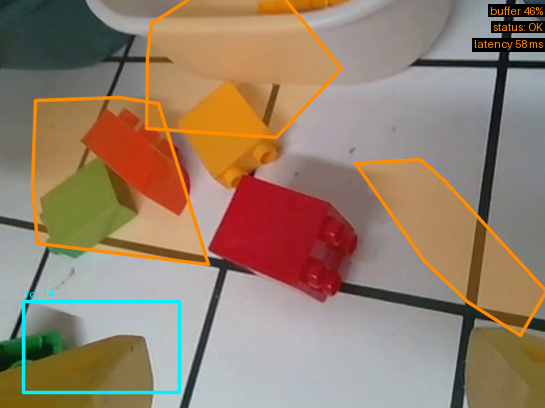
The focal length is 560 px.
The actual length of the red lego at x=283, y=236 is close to 52 millimeters.
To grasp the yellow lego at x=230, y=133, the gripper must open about 31 millimeters.
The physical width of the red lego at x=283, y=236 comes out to 31 millimeters.
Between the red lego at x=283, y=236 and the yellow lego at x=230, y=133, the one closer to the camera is the red lego.
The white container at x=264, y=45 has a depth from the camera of 211 millimeters.
